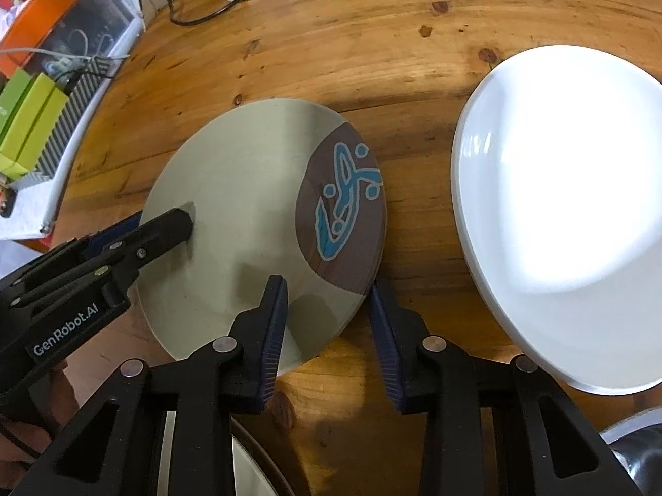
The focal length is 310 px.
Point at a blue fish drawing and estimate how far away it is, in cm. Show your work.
Location: (346, 190)
Edge pixels: (330, 260), (357, 167)
Size in pixels = √((357 − 330)² + (260 − 167)²) = 97 px
Actual size ≈ 4.1 cm
Depth = focal length × actual size ÷ size in pixels = 310 × 4.1 ÷ 97 = 13.1 cm
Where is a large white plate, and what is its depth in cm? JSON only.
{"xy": [587, 214], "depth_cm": 7.9}
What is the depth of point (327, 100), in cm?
18.1
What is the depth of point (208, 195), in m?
0.167
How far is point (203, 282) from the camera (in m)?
0.148
